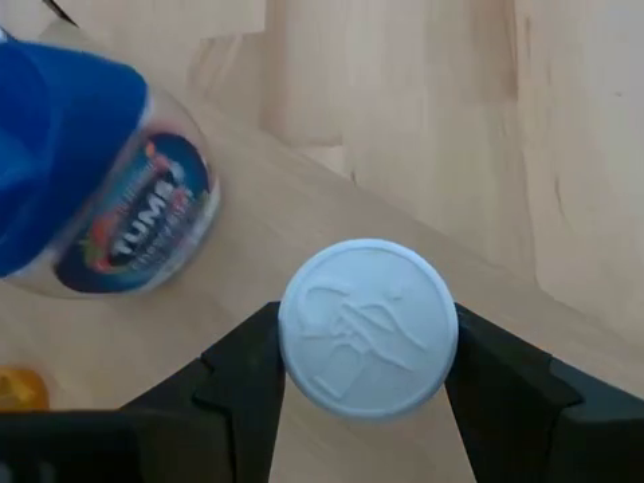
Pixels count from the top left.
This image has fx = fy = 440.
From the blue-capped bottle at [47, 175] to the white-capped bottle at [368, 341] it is 0.087 meters.
